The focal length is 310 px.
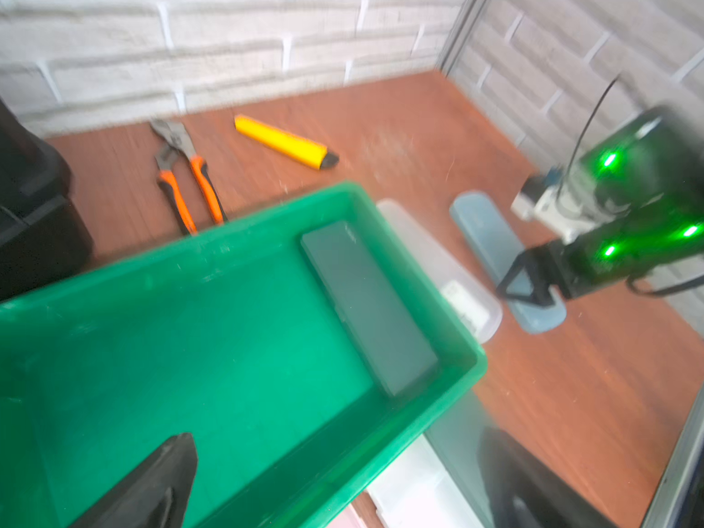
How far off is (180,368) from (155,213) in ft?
0.58

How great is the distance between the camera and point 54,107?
0.35m

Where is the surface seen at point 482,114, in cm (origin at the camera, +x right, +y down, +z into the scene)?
(29.7, -32.1, 72.1)

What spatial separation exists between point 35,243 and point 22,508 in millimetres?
167

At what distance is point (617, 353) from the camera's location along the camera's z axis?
1.499ft

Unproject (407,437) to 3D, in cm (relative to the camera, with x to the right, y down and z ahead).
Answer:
(4.5, 13.3, 25.2)

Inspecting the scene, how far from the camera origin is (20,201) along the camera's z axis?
20.0 cm

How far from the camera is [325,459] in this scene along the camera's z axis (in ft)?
0.90

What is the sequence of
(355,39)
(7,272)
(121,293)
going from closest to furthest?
1. (7,272)
2. (121,293)
3. (355,39)

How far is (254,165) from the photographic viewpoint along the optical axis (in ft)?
1.42

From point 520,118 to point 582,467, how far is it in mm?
600

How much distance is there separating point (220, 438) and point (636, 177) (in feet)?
1.44

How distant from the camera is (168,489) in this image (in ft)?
0.24

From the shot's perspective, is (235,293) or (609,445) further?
(609,445)

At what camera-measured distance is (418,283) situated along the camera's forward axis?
340 mm

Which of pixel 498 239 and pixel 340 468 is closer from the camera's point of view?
pixel 340 468

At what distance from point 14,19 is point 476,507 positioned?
617 mm

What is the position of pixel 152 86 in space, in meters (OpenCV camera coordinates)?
(-0.265, -0.220, 0.396)

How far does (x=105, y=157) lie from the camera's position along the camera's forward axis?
0.37 m

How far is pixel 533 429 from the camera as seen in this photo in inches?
14.14

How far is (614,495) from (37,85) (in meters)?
0.77

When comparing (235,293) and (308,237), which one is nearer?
(235,293)

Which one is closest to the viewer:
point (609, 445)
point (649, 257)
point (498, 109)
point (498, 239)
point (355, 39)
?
point (649, 257)
